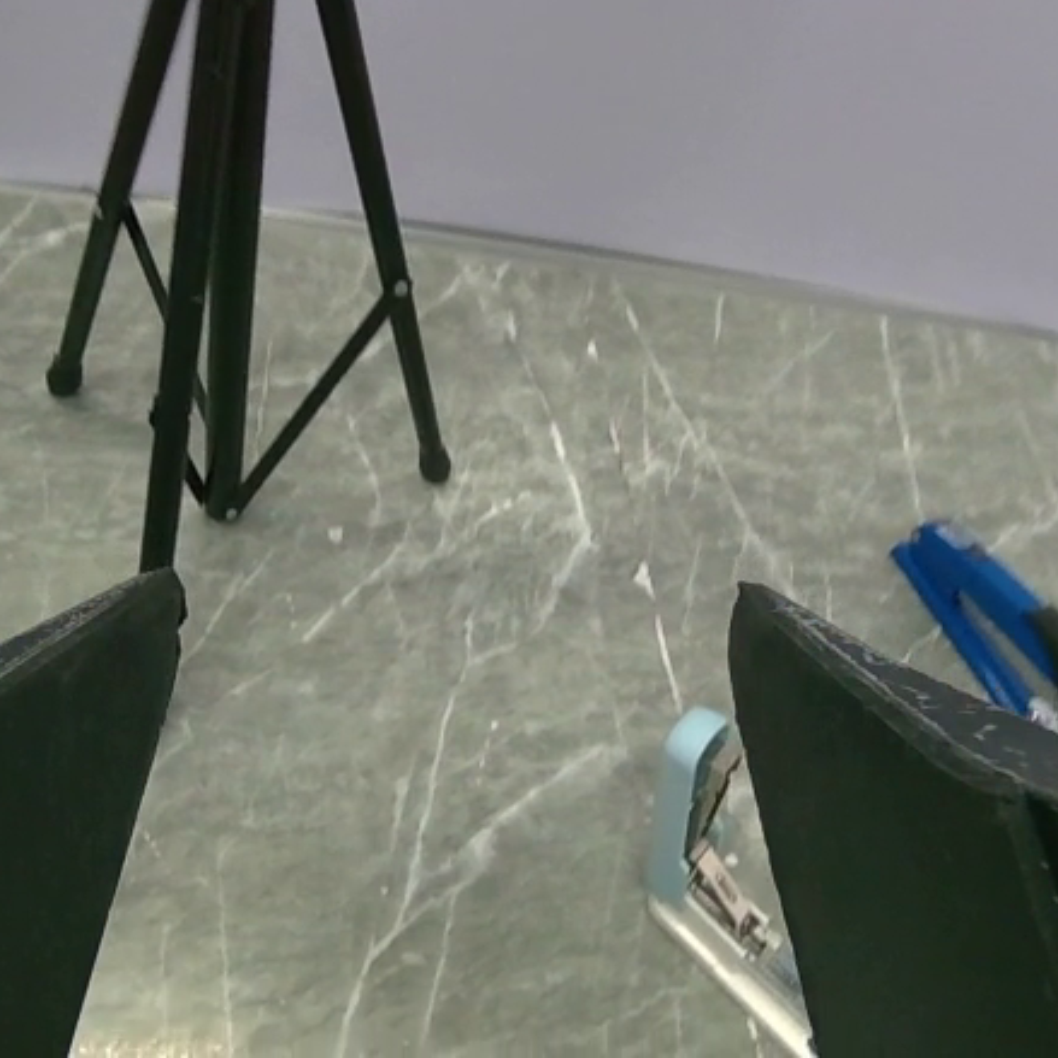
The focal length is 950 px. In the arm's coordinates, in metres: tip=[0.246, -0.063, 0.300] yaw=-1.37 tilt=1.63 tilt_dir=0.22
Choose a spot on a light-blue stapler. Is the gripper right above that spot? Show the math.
Light-blue stapler: at (700, 808)
Where the gripper would land: (283, 1037)
Offset right in the image ≈ 0.144 m
Offset up in the image ≈ 0.074 m
Image right, in the arm's axes = (cos(yaw), sin(yaw)) = (cos(-1.37), sin(-1.37)) = (0.199, -0.980)
Image up, in the arm's axes = (-sin(yaw), cos(yaw)) = (0.980, 0.199)
Move = offset right · image right + offset up · image up = 0.144 · (0.199, -0.980) + 0.074 · (0.980, 0.199) = (0.101, -0.126) m
New position = tip + move = (0.246, -0.063) + (0.101, -0.126) = (0.347, -0.189) m
Distance to move = √(0.101² + (-0.126)²) = 0.161 m
Lined up (within 0.02 m)? 0.161 ≥ 0.02, so no
